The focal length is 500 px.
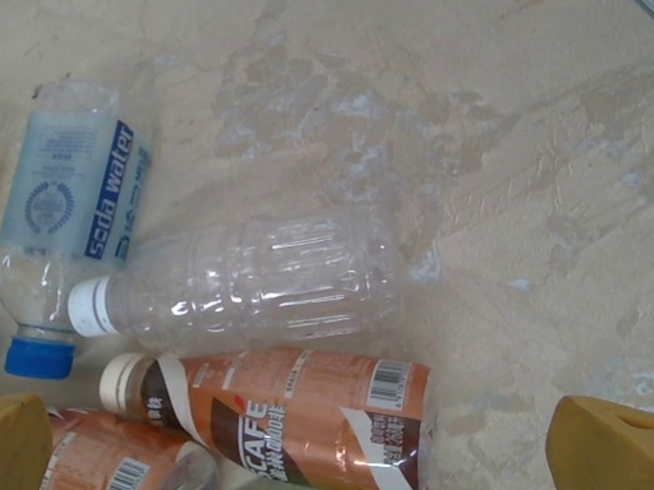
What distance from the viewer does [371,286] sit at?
21.1 centimetres

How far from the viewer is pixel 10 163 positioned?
32.6 centimetres

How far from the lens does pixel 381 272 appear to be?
211 mm

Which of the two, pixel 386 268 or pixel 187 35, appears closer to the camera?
pixel 386 268

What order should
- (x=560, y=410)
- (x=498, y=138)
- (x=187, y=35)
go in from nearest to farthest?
(x=560, y=410), (x=498, y=138), (x=187, y=35)

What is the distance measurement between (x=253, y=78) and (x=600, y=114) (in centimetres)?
19.5

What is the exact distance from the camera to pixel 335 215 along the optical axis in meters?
0.219

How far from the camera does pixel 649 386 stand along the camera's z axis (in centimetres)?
23.8

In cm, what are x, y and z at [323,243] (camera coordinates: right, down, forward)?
(-0.2, -0.1, 21.5)

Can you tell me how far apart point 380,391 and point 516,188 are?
0.135 m

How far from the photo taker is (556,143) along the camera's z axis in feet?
0.882

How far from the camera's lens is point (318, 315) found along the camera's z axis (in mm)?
217

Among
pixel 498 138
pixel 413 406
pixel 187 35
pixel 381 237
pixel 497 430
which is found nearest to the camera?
pixel 413 406

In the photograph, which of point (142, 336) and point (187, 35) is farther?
point (187, 35)

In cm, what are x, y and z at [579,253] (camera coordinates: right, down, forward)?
(12.4, 0.4, 25.5)

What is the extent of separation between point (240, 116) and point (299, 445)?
0.194m

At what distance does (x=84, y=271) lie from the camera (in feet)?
0.833

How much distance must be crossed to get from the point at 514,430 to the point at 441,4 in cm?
23.7

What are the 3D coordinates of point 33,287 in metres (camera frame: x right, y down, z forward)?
(-0.150, 0.022, 0.247)

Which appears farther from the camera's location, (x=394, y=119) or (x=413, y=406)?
(x=394, y=119)

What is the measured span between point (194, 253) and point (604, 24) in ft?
0.818

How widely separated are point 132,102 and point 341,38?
5.13 inches

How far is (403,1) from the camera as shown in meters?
0.302
